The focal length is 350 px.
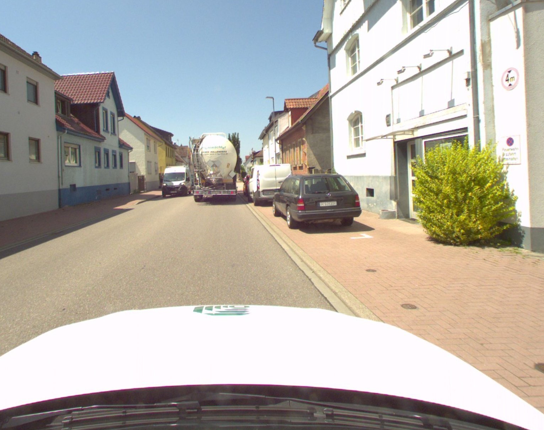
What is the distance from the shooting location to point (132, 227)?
10.6m

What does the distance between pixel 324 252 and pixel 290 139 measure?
69.2ft

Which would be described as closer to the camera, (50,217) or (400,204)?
(400,204)

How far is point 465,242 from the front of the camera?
7332 millimetres

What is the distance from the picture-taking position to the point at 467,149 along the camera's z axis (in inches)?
297

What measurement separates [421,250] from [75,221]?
456 inches

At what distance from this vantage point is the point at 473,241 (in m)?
7.30

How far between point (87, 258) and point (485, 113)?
812cm

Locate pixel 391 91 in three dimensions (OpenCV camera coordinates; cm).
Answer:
(346, -363, 1057)

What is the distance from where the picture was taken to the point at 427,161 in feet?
24.1

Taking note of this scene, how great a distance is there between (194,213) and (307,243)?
7685 mm

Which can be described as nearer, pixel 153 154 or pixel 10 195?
pixel 10 195

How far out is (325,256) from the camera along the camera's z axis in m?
6.56

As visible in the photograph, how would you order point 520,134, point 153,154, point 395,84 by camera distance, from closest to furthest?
1. point 520,134
2. point 395,84
3. point 153,154

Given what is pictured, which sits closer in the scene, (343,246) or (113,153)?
(343,246)

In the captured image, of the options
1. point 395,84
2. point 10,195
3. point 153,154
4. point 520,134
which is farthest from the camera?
point 153,154

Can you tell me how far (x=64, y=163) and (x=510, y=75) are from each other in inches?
742

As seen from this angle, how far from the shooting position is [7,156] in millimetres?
12394

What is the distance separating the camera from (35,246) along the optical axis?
7.77m

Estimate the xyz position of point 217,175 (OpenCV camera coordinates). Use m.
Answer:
(-2.92, -2.02, 17.76)

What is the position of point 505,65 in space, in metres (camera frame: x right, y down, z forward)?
(4.16, -2.70, 6.76)

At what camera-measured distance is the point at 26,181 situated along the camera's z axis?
13.7m

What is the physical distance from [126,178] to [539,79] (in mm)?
28980
